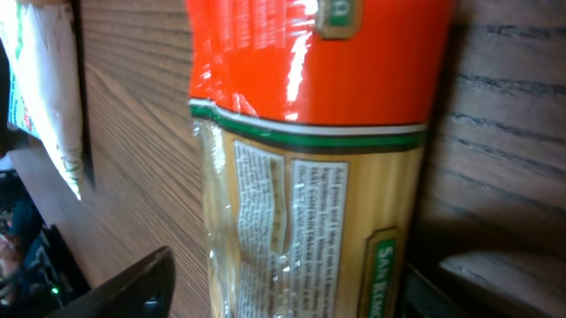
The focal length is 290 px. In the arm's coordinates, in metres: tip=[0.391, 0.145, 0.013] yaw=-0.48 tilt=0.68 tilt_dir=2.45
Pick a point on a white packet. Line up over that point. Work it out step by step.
White packet: at (36, 20)
Where the gripper would land: (279, 263)
Offset right in the picture ~ -0.233 m
Offset up in the picture ~ 0.096 m
Picture right, in the arm's axes = (cos(yaw), sin(yaw)) = (cos(-0.48), sin(-0.48)) = (0.887, -0.462)
Picture up, in the arm's axes = (-sin(yaw), cos(yaw)) = (0.462, 0.887)
Move = offset right * picture right + offset up * picture up = -0.233 * (0.887, -0.462) + 0.096 * (0.462, 0.887) = (-0.162, 0.193) m
New position = tip + move = (0.391, 0.145) + (-0.162, 0.193) = (0.229, 0.338) m
Distance to move = sqrt((-0.162)**2 + 0.193**2) = 0.252 m
Already lined up (within 0.02 m)? 0.252 >= 0.02, so no
